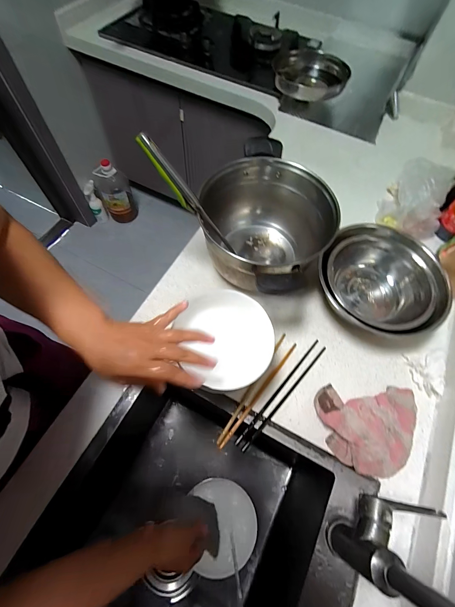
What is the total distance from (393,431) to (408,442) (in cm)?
3.0

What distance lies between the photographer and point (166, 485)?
0.588 metres

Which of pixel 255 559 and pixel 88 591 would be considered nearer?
pixel 88 591

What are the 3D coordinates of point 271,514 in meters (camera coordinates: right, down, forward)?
(0.089, 0.425, 0.557)

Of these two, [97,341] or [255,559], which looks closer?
[97,341]

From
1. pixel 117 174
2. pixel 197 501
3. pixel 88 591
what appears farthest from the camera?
pixel 117 174

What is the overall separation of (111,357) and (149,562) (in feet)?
0.893

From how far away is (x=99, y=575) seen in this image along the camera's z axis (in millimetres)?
316

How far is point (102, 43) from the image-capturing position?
46.38 inches

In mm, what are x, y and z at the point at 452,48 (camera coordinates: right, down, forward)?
(634, -718, 779)

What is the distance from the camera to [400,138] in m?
0.857

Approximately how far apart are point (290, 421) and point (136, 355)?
30.0 centimetres

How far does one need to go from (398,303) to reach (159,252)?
1326 millimetres

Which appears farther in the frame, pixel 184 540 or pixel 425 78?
pixel 425 78

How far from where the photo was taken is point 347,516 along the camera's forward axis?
415 mm

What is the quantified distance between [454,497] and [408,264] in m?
0.372

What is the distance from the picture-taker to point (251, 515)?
0.522 metres

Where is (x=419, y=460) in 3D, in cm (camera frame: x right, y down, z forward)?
(31.7, 25.9, 45.6)

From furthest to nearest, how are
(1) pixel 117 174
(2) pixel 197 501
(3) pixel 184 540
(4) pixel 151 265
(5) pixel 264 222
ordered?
(4) pixel 151 265 → (1) pixel 117 174 → (5) pixel 264 222 → (2) pixel 197 501 → (3) pixel 184 540

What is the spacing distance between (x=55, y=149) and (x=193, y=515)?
1.359 m

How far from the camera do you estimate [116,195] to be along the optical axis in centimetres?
142.8

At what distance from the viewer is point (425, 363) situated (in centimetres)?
49.8

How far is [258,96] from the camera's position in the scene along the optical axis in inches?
35.21
